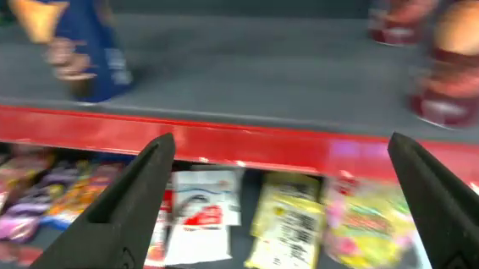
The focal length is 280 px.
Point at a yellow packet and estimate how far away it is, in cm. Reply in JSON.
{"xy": [287, 244], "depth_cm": 59.3}
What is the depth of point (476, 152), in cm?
23.1
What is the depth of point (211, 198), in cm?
64.2
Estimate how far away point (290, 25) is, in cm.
43.7
